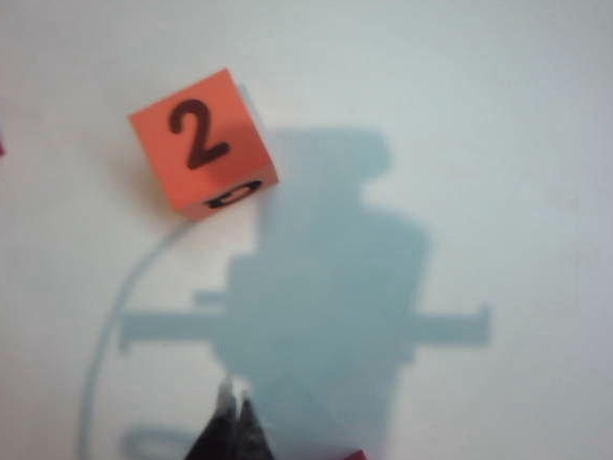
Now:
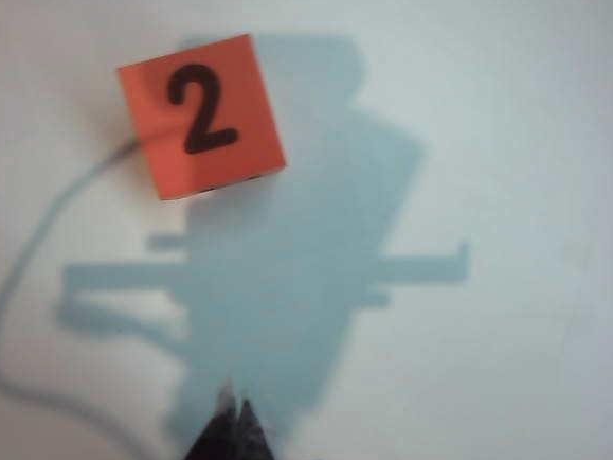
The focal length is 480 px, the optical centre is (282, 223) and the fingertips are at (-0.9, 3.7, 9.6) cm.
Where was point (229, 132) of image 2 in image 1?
[221, 145]
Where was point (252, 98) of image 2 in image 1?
[236, 115]
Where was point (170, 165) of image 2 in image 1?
[179, 182]
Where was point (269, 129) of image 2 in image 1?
[253, 137]
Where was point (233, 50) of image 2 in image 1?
[216, 83]
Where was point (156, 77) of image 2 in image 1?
[159, 116]
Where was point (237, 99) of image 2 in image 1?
[224, 119]
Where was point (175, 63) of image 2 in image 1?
[172, 102]
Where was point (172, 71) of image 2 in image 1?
[170, 109]
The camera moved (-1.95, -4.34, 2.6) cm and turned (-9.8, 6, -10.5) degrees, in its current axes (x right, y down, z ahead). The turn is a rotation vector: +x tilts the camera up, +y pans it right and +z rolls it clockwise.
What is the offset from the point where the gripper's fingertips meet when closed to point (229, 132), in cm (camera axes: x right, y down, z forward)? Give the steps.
In image 1: (221, 145)
Lens distortion: small
Corrected for the turn = (221, 145) rotated by (9.8, -6, 10.5) degrees = (189, 40)
Shift in y = 40 − 132 = -92 px
Pixels from centre = 40 − 223 = -183 px
Depth = (focal length × move down − pixels from centre × move ahead) / shift = (480 × (-4.34) − (-183) × 2.6) / (-92) = (-2083.2 − (-475.8)) / (-92) = -1607.4 / (-92) = 17.5 cm
Right of the camera = (x − centre x) × depth / focal length = (229 − 282) × 17.5 / 480 = -1.9 cm
Down from the camera = (y − centre y) × depth / focal length = (132 − 223) × 17.5 / 480 = -3.3 cm
From the fingertips = (right, down, depth) − fingertips = (-1.9, -3.3, 17.5) − (-0.9, 3.7, 9.6) = (-1.0, -7.0, 7.9) cm
Is that point where the fingertips would close? no
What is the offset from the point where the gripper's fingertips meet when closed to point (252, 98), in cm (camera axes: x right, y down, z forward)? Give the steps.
In image 1: (236, 115)
Lens distortion: small
Corrected for the turn = (236, 115) rotated by (9.8, -6, 10.5) degrees = (211, 10)
Shift in y = 10 − 98 = -88 px
Pixels from centre = 10 − 223 = -213 px
Depth = (focal length × move down − pixels from centre × move ahead) / shift = (480 × (-4.34) − (-213) × 2.6) / (-88) = (-2083.2 − (-553.8)) / (-88) = -1529.4 / (-88) = 17.4 cm
Right of the camera = (x − centre x) × depth / focal length = (252 − 282) × 17.4 / 480 = -1.1 cm
Down from the camera = (y − centre y) × depth / focal length = (98 − 223) × 17.4 / 480 = -4.5 cm
From the fingertips = (right, down, depth) − fingertips = (-1.1, -4.5, 17.4) − (-0.9, 3.7, 9.6) = (-0.2, -8.2, 7.8) cm
Is that point where the fingertips would close? no
